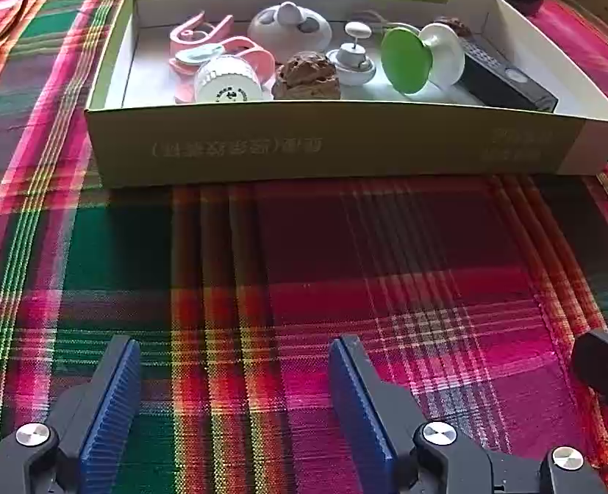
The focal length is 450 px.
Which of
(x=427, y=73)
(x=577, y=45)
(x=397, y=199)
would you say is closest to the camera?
(x=397, y=199)

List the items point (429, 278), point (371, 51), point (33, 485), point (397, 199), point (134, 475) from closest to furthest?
point (33, 485) → point (134, 475) → point (429, 278) → point (397, 199) → point (371, 51)

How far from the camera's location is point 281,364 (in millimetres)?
126

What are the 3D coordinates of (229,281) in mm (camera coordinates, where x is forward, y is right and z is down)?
(142, -24, 11)

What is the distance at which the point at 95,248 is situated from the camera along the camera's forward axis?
5.60 inches

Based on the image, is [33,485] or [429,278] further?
[429,278]

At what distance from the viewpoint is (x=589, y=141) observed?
17.8cm

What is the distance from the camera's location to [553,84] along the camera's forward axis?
224 mm

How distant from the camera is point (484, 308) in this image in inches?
5.76

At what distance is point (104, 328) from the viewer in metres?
0.125

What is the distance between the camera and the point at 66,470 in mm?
64

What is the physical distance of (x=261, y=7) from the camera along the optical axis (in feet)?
0.804

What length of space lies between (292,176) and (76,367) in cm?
10.1

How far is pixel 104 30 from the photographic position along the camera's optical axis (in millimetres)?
239

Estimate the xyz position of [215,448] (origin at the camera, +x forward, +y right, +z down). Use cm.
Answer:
(10.9, -2.2, 5.3)

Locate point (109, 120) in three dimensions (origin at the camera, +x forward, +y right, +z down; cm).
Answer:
(13.2, -6.1, -4.1)

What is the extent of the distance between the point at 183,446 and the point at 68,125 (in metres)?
0.150

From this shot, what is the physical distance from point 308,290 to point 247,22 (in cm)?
18.6

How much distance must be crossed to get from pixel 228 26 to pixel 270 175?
10.8 centimetres

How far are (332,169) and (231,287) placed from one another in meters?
0.060

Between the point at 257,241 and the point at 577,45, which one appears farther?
the point at 577,45

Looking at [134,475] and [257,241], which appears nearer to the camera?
[134,475]

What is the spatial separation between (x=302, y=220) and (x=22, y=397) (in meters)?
0.109
